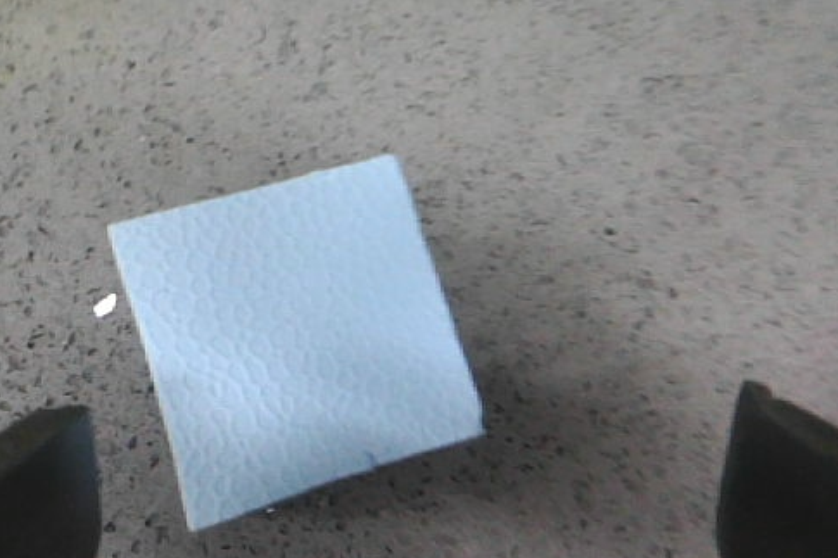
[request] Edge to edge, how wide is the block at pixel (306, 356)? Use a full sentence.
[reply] To fit around the block at pixel (306, 356), the fingers should spread 6 centimeters.
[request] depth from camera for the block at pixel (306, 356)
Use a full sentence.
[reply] Looking through the camera, the block at pixel (306, 356) is about 16 centimeters away.
